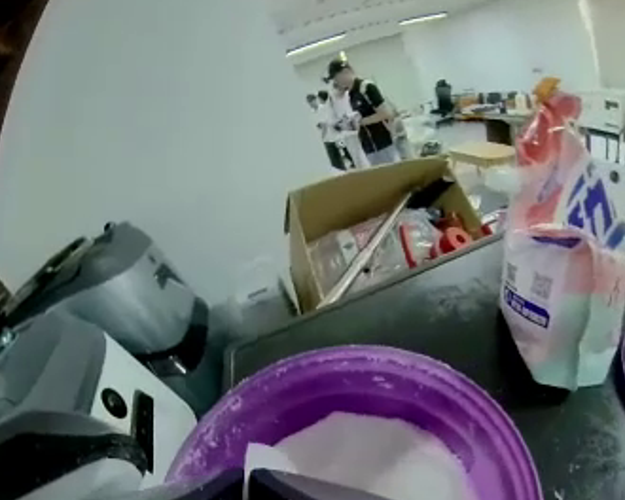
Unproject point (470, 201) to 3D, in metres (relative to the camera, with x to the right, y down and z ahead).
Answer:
(0.468, -0.157, 0.856)

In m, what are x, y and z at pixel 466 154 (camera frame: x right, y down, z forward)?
(1.832, -1.186, 3.421)

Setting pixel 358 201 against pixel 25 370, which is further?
pixel 358 201

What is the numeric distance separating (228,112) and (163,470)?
3.902 ft

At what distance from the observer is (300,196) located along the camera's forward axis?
0.847 metres

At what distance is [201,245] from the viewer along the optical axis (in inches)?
47.88

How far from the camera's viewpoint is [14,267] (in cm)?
95.6

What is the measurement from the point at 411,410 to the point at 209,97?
1.226 metres

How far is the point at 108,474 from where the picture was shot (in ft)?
0.212

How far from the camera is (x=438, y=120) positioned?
20.521ft

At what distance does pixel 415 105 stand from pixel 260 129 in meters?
6.114

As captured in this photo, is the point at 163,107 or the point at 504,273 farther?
the point at 163,107

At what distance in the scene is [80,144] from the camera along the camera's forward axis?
0.931 m

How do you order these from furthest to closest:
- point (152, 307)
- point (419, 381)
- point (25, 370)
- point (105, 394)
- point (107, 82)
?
1. point (107, 82)
2. point (152, 307)
3. point (105, 394)
4. point (25, 370)
5. point (419, 381)

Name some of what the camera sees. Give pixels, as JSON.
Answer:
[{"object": "detergent bag", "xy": [563, 281]}]

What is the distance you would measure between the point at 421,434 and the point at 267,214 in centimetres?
119.9

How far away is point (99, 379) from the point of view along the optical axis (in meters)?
0.305

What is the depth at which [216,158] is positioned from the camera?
113.8cm
